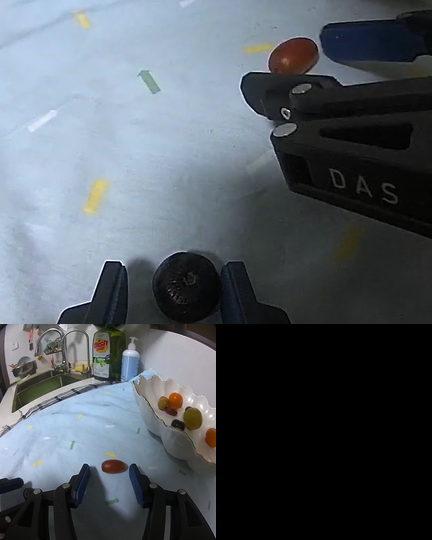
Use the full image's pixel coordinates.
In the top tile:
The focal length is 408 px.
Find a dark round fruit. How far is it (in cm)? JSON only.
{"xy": [186, 294], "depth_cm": 11.9}
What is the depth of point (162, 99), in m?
0.179
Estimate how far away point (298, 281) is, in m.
0.128
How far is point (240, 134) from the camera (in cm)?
16.6
